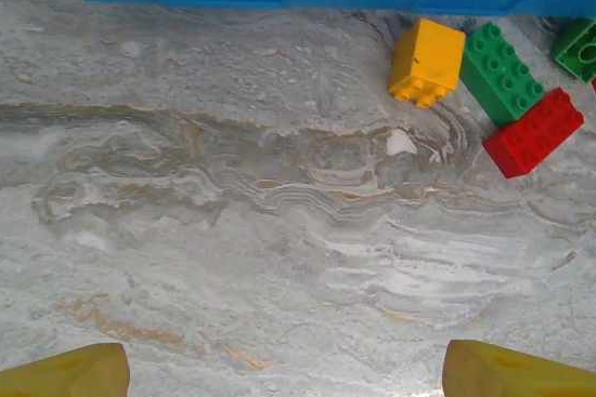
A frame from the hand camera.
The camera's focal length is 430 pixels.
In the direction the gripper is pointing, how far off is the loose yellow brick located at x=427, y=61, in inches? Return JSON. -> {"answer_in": 8.0}
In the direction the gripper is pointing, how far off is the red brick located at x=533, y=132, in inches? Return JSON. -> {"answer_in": 8.3}
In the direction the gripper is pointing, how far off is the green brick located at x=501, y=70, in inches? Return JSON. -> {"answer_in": 9.0}
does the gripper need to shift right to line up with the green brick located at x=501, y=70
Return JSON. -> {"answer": true}
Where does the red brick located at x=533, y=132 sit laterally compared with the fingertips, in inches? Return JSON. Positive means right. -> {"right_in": 6.6}
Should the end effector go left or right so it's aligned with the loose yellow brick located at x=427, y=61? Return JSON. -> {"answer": "right"}
